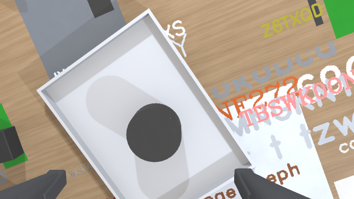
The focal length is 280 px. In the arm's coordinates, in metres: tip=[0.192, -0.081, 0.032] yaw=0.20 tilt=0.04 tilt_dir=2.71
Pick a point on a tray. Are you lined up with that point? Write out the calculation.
Tray: pixel (132, 85)
Spot straight below the gripper: (158, 138)
Offset right in the picture ≈ -0.022 m
Offset up in the picture ≈ 0.036 m
Picture right, in the arm's axes = (cos(yaw), sin(yaw)) = (cos(0.20), sin(0.20)) = (0.980, 0.199)
Picture up, in the arm's axes = (-sin(yaw), cos(yaw)) = (-0.199, 0.980)
Move = offset right × picture right + offset up × picture up = -0.022 × (0.980, 0.199) + 0.036 × (-0.199, 0.980) = (-0.029, 0.031) m
New position = tip + move = (0.192, -0.081) + (-0.029, 0.031) = (0.163, -0.050) m
Distance to move = √((-0.029)² + 0.031²) = 0.042 m
Lined up (within 0.02 m)? 0.042 ≥ 0.02, so no
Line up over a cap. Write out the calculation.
Cap: pixel (154, 133)
Spot straight below the gripper: (158, 138)
Offset right in the picture ≈ -0.003 m
Offset up in the picture ≈ 0.004 m
Picture right, in the arm's axes = (cos(yaw), sin(yaw)) = (cos(0.20), sin(0.20)) = (0.980, 0.199)
Picture up, in the arm's axes = (-sin(yaw), cos(yaw)) = (-0.199, 0.980)
Move = offset right × picture right + offset up × picture up = -0.003 × (0.980, 0.199) + 0.004 × (-0.199, 0.980) = (-0.004, 0.003) m
New position = tip + move = (0.192, -0.081) + (-0.004, 0.003) = (0.188, -0.078) m
Distance to move = √((-0.004)² + 0.003²) = 0.005 m
Already lined up (within 0.02 m)? 0.005 < 0.02, so yes
